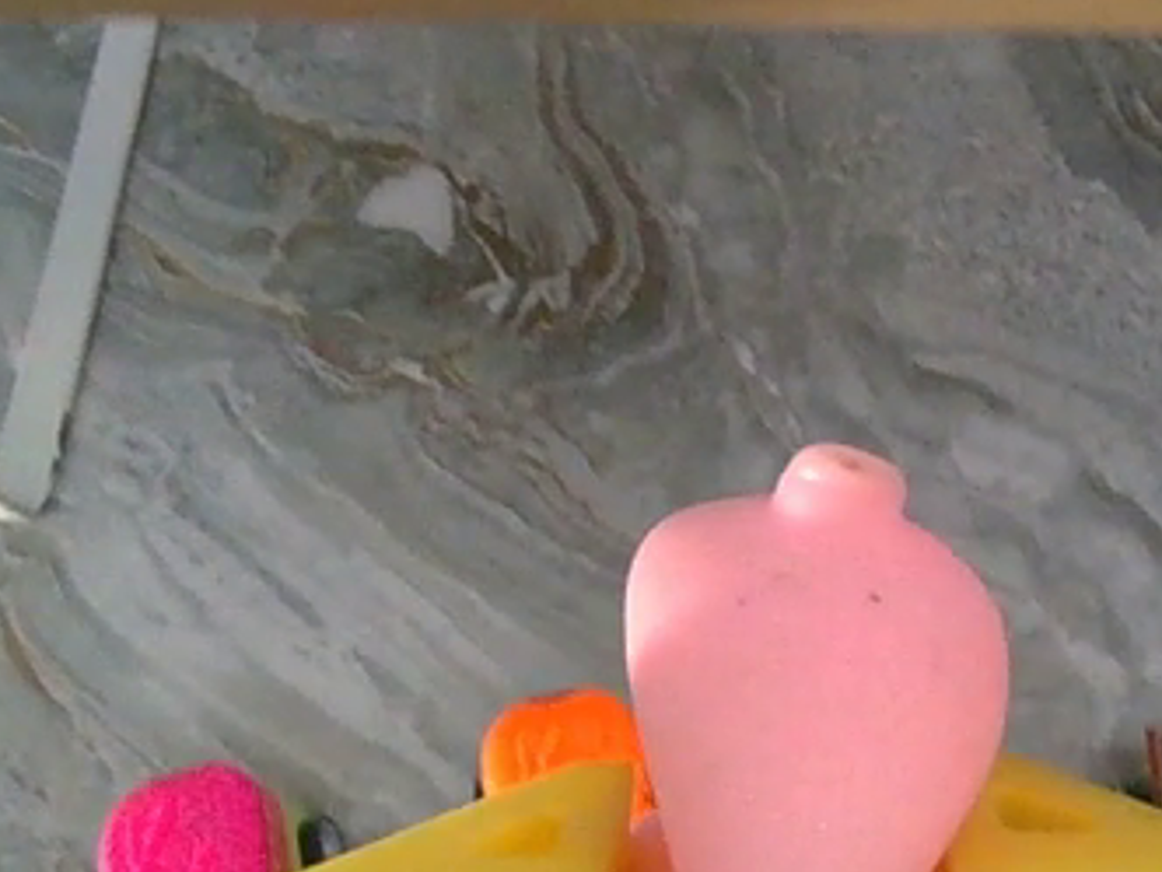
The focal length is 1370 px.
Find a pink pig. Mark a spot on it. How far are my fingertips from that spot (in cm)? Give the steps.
Where the fingertips would meet: pixel (776, 824), depth ~ 9.3 cm
Pink pig: pixel (810, 660), depth ~ 7.8 cm
Forward = object depth - fingertip depth = 7.8 - 9.3 = -1.5 cm
Right of the fingertips ~ 0.2 cm
Down from the fingertips ~ -1.5 cm
Distance = sqrt(forward**2 + right**2 + down**2) = sqrt((-1.5)**2 + 0.2**2 + (-1.5)**2) = 2.1 cm
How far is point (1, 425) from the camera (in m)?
0.268
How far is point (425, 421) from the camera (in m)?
0.269
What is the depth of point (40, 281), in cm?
28.0
